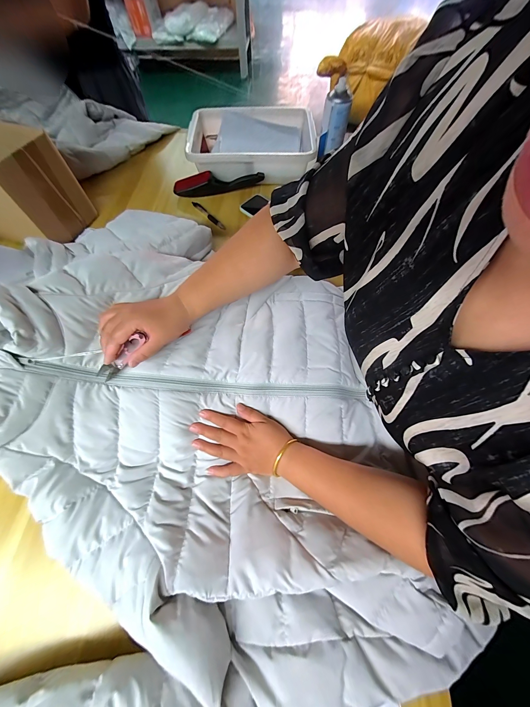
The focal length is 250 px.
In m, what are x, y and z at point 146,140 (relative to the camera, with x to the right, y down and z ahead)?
(-0.367, -0.657, 0.772)

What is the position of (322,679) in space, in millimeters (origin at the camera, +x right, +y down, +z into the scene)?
(59, 334, 256)

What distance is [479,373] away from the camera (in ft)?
0.611

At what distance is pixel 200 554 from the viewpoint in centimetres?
29.7

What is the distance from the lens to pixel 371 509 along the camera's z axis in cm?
27.9

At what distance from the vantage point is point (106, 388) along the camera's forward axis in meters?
0.364

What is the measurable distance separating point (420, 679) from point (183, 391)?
422 millimetres

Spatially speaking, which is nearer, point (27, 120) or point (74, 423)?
point (74, 423)

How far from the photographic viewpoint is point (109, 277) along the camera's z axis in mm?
368

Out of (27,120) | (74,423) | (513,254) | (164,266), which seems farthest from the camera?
(27,120)

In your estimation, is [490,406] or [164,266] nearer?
[490,406]

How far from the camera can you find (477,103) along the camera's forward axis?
162 millimetres

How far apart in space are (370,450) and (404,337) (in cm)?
21.4

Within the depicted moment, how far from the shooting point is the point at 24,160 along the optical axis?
1.566 feet

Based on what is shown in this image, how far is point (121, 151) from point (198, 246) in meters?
0.514

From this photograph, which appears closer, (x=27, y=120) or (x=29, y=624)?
(x=29, y=624)

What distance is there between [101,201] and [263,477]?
799mm

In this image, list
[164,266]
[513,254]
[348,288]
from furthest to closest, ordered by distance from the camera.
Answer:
[164,266] → [348,288] → [513,254]

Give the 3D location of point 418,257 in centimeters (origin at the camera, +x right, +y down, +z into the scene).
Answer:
(13.3, -8.3, 21.7)

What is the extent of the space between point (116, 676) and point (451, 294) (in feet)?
1.622

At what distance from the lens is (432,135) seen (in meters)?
0.182

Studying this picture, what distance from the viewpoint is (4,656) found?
31.6cm

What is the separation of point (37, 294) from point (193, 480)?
0.330 metres
